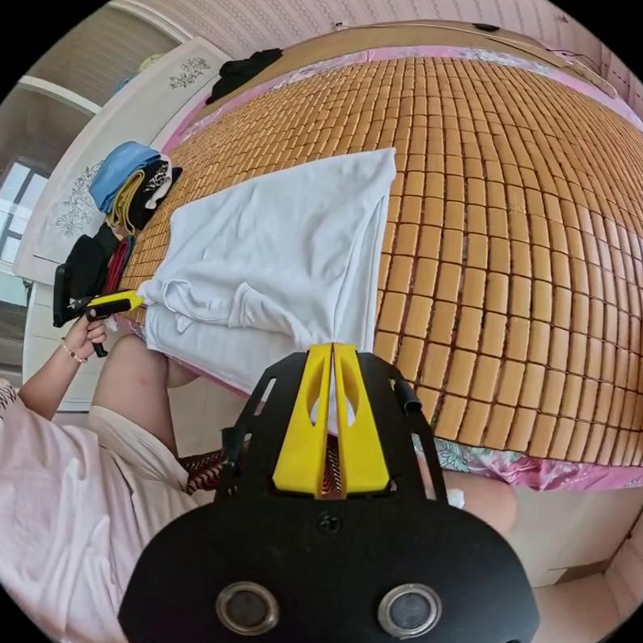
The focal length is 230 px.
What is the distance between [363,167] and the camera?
0.210 m

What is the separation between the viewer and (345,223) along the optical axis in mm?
206

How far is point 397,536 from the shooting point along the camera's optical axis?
3.5 cm

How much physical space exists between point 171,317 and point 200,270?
0.092 m

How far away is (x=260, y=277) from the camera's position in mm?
248

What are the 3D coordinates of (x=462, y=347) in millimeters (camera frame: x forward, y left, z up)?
(157, -111, -18)

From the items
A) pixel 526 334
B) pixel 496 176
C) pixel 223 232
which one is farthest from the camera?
pixel 223 232

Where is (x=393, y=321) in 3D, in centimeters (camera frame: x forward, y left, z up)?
(18.5, -6.0, 0.1)

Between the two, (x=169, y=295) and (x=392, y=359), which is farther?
(x=169, y=295)

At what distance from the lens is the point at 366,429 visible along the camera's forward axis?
0.226ft

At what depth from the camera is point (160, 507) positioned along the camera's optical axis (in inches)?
6.74

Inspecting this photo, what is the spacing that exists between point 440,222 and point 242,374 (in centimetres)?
25.4

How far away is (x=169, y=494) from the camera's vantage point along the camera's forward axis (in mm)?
200

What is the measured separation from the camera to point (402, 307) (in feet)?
0.604

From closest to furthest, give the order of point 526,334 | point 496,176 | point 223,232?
1. point 526,334
2. point 496,176
3. point 223,232

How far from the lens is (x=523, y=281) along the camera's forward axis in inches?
5.69

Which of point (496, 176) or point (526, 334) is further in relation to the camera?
point (496, 176)

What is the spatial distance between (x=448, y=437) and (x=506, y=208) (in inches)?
8.61

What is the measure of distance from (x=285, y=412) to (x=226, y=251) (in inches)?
10.70

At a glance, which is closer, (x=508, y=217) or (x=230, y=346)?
(x=508, y=217)

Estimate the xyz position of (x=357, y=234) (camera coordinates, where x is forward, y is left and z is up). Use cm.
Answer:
(20.0, -3.3, 8.0)

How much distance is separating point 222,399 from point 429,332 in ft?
3.099

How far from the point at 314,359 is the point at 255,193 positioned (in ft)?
0.929
